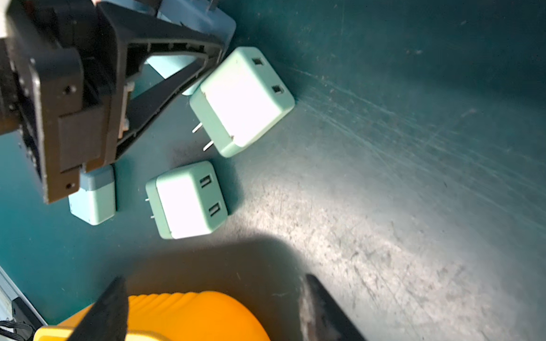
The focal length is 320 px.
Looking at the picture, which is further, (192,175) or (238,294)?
(238,294)

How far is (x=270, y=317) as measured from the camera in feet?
0.729

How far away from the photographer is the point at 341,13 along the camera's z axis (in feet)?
0.506

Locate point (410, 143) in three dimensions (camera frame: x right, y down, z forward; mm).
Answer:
(60, -13, 160)

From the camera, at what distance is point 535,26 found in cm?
13.2

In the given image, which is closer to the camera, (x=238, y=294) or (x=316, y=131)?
(x=316, y=131)

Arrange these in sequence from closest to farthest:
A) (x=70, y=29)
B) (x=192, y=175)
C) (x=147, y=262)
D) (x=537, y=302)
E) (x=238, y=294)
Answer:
(x=70, y=29)
(x=537, y=302)
(x=192, y=175)
(x=238, y=294)
(x=147, y=262)

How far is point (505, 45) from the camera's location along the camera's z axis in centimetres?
13.7

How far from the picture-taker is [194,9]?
15.4 cm

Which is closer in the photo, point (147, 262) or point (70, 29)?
point (70, 29)

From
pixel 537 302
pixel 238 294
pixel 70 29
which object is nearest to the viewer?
pixel 70 29

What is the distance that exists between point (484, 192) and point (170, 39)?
142mm

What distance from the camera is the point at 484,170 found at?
15.2 centimetres

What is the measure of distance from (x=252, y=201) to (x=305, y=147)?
0.161 ft

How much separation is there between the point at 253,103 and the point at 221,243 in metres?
0.107

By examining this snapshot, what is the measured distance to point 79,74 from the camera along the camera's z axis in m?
0.083

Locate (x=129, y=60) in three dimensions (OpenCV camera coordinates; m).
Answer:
(-0.052, -0.037, 0.103)

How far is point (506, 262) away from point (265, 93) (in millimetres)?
119

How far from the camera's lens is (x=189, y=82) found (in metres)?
0.159

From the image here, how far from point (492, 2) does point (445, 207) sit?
3.15 inches

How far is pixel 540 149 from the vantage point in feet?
0.470

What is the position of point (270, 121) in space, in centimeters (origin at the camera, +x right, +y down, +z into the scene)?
(-0.2, -2.4, 16.1)
